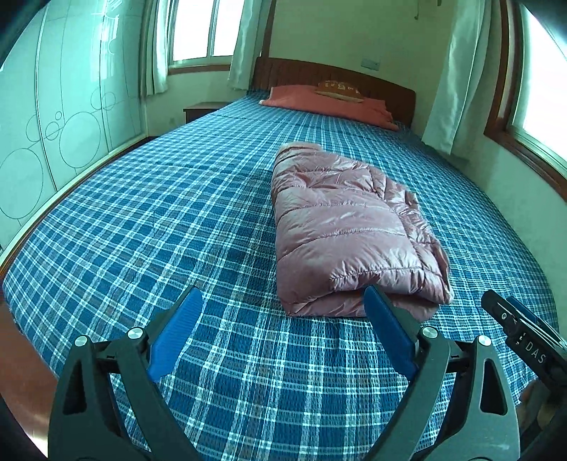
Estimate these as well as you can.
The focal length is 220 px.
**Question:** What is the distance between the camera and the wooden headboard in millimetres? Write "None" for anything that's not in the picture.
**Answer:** 1360 millimeters

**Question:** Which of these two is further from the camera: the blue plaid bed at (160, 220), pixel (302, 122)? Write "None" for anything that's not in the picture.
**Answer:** Pixel (302, 122)

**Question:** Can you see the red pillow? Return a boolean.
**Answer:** True

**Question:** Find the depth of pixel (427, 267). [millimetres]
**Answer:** 223 millimeters

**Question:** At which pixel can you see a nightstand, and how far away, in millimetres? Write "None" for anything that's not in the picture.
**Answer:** (201, 110), 1441 millimeters

